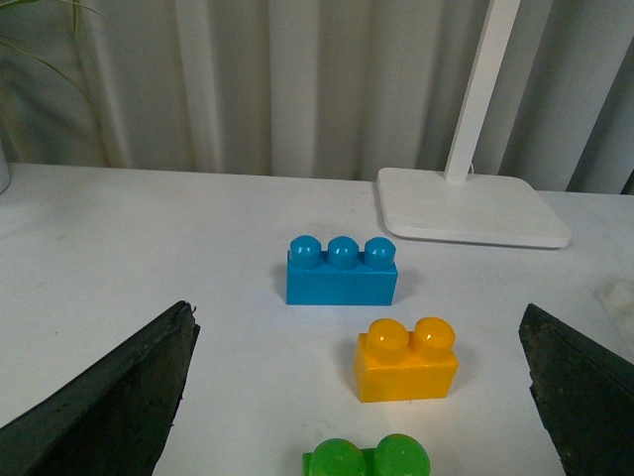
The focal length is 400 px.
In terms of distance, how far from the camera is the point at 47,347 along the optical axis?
30.4 centimetres

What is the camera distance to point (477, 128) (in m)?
0.51

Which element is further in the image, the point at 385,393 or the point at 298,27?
the point at 298,27

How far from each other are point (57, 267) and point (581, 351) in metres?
0.43

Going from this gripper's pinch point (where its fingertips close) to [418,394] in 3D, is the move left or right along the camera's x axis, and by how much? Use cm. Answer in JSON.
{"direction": "right", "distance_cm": 6.1}

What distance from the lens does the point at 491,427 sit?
0.866 feet

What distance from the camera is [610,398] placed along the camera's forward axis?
0.239 ft

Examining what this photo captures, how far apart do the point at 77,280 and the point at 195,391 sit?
0.18 metres

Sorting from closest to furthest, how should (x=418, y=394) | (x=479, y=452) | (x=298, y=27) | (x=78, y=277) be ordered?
(x=479, y=452) → (x=418, y=394) → (x=78, y=277) → (x=298, y=27)

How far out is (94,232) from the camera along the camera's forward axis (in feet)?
1.44

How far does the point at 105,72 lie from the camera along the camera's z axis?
0.54m

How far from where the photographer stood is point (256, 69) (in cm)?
58.4

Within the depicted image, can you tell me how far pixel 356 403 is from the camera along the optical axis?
27.6 cm

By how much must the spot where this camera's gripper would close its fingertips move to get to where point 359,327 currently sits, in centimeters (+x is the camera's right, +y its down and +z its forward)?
(2.6, 5.3, 23.4)

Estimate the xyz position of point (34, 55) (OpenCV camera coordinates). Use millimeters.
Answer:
(-398, -266, 552)

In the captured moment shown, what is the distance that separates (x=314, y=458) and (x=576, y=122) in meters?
0.60

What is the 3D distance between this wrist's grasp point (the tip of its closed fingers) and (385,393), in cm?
19.3

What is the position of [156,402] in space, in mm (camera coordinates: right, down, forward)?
(-33, 33, 81)

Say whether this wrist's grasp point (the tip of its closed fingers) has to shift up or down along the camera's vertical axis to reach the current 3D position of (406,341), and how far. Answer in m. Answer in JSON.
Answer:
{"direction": "down", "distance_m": 0.045}

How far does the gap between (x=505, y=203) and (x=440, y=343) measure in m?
0.33

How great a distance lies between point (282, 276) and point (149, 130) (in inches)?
14.98

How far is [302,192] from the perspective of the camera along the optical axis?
54.8 centimetres

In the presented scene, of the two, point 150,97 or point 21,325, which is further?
point 150,97

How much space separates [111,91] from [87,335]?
1.286 ft

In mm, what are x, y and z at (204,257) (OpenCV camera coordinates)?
(-117, 14, 411)

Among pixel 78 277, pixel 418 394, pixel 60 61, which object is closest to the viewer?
pixel 418 394

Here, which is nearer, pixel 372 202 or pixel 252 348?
pixel 252 348
